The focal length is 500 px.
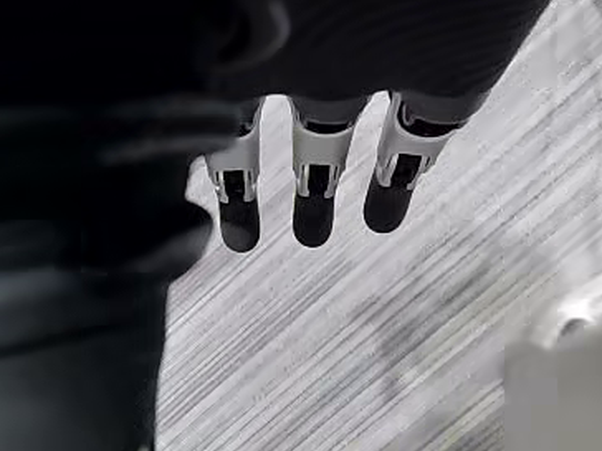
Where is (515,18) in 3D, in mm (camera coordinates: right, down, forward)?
(30, -29, 76)

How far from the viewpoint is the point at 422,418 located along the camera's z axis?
530 mm

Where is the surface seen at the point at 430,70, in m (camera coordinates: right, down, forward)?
(0.020, -0.024, 0.082)

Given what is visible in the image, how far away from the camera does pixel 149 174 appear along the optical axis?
0.055 metres

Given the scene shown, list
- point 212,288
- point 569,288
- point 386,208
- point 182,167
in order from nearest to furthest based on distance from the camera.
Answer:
point 182,167
point 386,208
point 569,288
point 212,288

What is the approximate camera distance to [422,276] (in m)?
0.565

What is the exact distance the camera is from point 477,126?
586 millimetres

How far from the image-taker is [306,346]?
1.929 feet

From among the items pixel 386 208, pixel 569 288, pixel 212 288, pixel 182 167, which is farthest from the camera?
pixel 212 288

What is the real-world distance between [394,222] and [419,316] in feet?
1.335

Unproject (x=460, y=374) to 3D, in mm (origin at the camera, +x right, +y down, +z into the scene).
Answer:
(169, 160, 529)

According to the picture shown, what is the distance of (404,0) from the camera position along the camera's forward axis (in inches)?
2.59

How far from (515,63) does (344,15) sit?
1.948 ft

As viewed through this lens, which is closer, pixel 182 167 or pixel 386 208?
pixel 182 167

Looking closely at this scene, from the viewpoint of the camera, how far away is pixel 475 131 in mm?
586

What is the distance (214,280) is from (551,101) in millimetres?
445

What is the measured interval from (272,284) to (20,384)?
1.887 feet

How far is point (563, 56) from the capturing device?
57.9cm

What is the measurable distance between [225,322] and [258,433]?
0.466ft

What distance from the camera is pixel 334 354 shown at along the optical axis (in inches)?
22.67

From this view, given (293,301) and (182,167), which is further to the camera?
(293,301)

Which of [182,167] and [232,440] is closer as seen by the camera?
[182,167]
